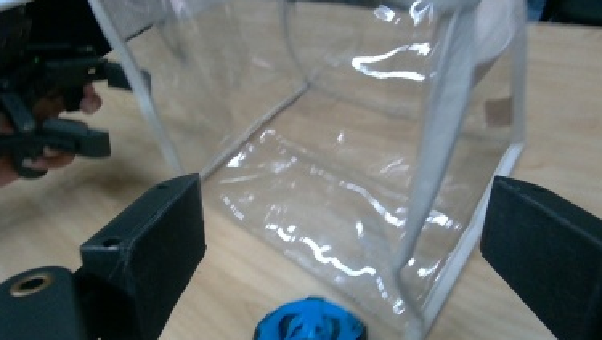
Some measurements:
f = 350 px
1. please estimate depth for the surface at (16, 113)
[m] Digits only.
0.245
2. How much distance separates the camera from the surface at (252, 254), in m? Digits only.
0.281
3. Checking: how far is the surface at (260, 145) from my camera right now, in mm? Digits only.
377
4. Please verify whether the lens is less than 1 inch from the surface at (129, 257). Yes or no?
No
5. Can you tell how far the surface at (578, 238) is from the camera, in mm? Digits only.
65
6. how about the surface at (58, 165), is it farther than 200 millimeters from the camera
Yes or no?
Yes
